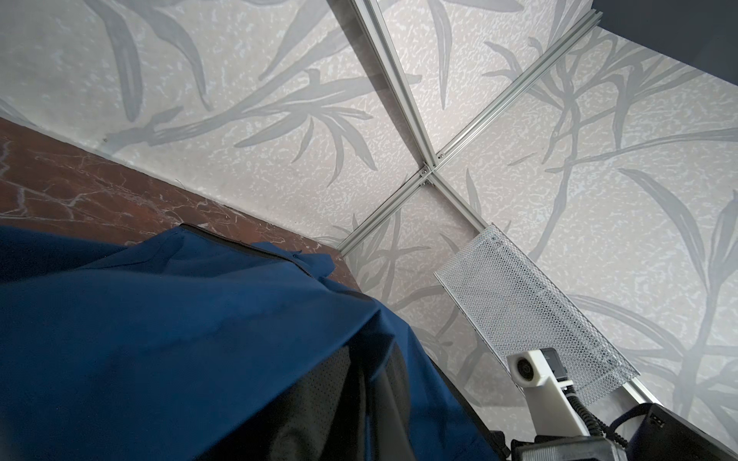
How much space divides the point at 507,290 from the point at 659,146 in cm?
45.7

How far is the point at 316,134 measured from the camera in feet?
1.723

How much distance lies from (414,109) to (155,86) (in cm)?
44.9

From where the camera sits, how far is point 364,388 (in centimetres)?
7.8

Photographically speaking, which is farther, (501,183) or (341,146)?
(501,183)

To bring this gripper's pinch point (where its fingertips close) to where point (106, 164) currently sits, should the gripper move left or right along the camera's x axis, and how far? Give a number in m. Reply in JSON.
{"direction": "left", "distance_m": 0.325}

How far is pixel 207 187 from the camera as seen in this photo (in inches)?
18.61

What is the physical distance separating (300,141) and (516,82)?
0.650 metres

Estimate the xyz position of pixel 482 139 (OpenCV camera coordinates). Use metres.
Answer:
(0.344, -0.252, 0.775)

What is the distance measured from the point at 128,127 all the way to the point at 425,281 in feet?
2.253

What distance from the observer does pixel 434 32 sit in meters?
0.504

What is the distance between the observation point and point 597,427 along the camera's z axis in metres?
0.218

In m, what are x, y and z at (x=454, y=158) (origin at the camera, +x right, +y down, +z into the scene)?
(0.269, -0.207, 0.799)

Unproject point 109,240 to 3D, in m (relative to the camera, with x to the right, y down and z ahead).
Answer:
(-0.266, 0.010, 0.267)

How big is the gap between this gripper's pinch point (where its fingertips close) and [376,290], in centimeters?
72.3

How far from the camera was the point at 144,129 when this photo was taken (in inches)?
14.32

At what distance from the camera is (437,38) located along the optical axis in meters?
0.519

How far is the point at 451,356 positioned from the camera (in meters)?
0.673

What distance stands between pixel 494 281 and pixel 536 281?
0.086 m

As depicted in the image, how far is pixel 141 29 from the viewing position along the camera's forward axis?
0.300m

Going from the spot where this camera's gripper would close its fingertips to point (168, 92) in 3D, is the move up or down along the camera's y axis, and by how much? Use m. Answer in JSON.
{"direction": "up", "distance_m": 0.226}

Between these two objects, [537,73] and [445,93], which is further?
[537,73]

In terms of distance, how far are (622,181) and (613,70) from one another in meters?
0.287

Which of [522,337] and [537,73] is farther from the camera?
[537,73]

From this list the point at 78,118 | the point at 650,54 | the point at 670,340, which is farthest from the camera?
the point at 650,54

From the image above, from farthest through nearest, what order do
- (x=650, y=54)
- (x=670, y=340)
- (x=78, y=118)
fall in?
(x=650, y=54)
(x=670, y=340)
(x=78, y=118)

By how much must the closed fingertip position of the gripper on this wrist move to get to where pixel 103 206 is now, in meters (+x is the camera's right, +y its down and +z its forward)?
(-0.291, -0.075, 0.190)
